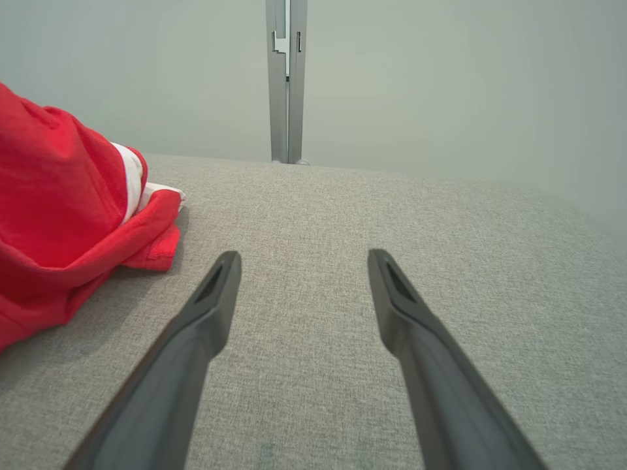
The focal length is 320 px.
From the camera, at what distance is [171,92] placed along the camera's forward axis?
63.9cm

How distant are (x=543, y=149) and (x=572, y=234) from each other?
0.430 m

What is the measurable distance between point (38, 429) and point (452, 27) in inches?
28.12

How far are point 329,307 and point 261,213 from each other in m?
0.123

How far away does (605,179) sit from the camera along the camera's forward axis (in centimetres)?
69.5

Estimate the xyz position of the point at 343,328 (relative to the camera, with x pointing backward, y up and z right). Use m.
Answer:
(-0.203, -0.058, 0.019)

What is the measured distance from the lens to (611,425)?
0.571ft

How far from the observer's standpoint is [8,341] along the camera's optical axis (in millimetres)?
154

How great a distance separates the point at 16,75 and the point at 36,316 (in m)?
0.770

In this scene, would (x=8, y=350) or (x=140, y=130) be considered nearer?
(x=8, y=350)

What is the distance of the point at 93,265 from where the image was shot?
0.176 meters

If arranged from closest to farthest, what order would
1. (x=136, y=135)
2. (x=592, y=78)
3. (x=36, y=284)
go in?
1. (x=36, y=284)
2. (x=592, y=78)
3. (x=136, y=135)

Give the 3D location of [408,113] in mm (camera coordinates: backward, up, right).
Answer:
(-649, 242, 188)

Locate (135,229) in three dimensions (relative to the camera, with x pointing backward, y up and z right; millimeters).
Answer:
(-200, 4, -115)

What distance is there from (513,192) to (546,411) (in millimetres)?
284

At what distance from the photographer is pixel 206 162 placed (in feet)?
1.325

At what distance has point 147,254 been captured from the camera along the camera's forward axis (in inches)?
8.37

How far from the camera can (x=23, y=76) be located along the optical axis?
0.623 metres

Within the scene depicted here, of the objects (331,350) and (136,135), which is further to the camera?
(136,135)

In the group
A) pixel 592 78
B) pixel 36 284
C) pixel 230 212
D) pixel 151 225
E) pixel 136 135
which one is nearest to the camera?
pixel 36 284

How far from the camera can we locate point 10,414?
0.145 m

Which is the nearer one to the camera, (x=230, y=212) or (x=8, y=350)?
(x=8, y=350)

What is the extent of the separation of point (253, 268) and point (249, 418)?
10.3 cm
